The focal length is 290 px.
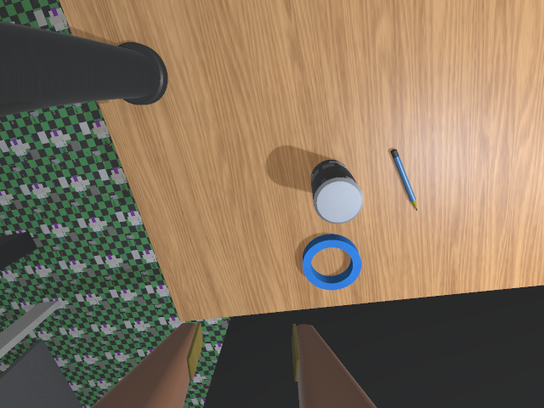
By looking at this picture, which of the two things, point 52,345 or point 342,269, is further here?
point 52,345

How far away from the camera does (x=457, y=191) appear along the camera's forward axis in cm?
48.6

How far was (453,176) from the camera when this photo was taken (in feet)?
1.569

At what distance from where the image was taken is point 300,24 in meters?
0.422

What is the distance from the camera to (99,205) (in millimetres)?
1533

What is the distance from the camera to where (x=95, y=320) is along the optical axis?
1.821m

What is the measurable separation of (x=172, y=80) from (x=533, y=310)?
1.028 metres

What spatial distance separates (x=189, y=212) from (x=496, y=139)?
0.528 meters

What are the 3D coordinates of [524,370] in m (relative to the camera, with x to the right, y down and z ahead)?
(0.552, 0.363, 0.633)

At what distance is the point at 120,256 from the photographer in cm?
163.5

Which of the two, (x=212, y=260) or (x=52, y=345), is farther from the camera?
(x=52, y=345)

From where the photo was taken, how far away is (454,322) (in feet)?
2.578

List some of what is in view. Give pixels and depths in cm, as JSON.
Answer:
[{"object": "pen", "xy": [404, 177], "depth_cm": 47.6}, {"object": "can", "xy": [335, 192], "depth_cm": 37.9}]

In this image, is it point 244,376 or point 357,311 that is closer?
point 244,376

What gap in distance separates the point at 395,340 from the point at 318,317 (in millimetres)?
228

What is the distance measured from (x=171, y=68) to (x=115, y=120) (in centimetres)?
13.5

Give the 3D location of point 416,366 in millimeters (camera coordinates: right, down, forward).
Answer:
(343, 388, 690)

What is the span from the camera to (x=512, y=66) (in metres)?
0.417
